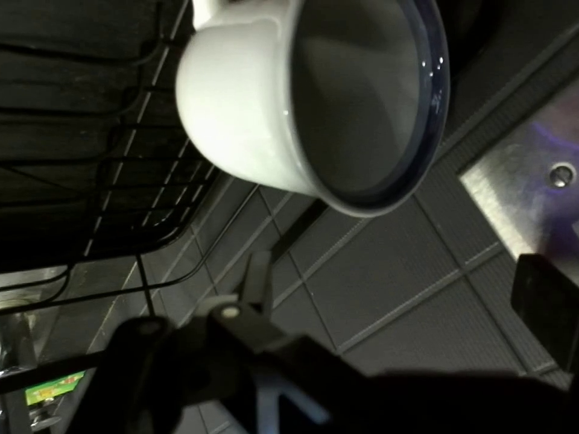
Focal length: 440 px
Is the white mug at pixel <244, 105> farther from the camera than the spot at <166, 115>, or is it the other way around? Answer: Between the white mug at pixel <244, 105> and the spot at <166, 115>, the greater distance from the camera belongs to the spot at <166, 115>.
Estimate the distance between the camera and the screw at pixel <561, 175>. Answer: The depth of the screw at pixel <561, 175> is 15.4cm.
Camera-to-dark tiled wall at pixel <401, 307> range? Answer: The scene depth at the dark tiled wall at pixel <401, 307> is 21.9cm.
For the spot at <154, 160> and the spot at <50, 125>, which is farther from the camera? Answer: Of the spot at <154, 160> and the spot at <50, 125>, the camera is farther from the spot at <154, 160>.
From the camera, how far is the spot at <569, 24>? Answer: As far as I can tell, the spot at <569, 24> is 15.1cm from the camera.
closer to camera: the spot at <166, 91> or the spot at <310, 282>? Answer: Comparing the spot at <166, 91> with the spot at <310, 282>, the nearer to the camera is the spot at <166, 91>.
